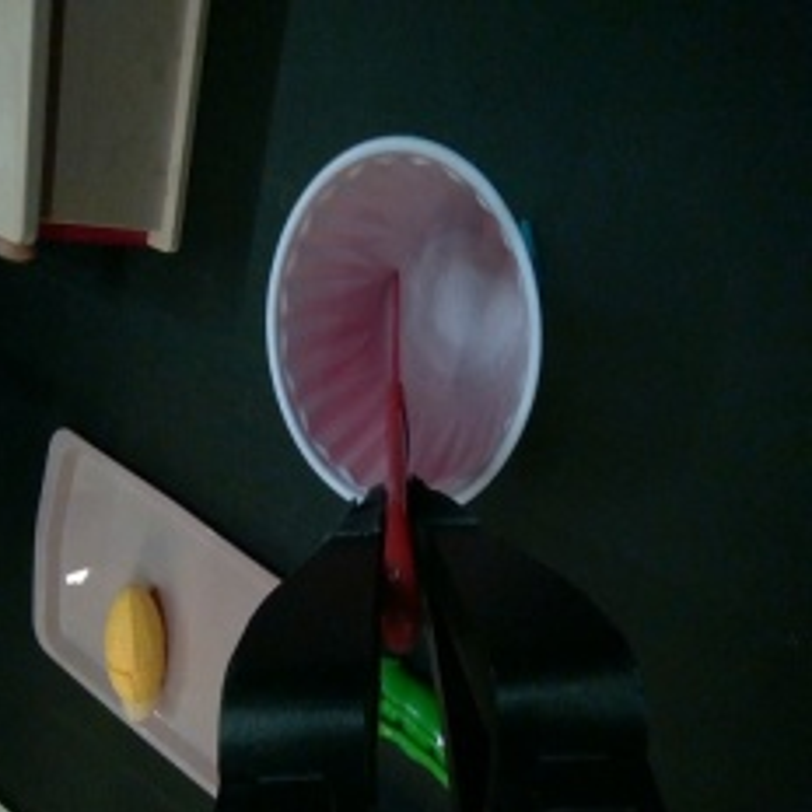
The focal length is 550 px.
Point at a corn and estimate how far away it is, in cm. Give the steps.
Position in the image: (134, 628)
Opposite edges: (106, 652), (162, 652)
Size in pixels = 162 - 106 = 56 px
True size ≈ 3.6 cm
Distance = focal length × true size / size in pixels = 550 × 3.6 / 56 = 35.4 cm
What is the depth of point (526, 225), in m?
0.263
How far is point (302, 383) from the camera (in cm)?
21.7
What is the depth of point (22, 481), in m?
0.425
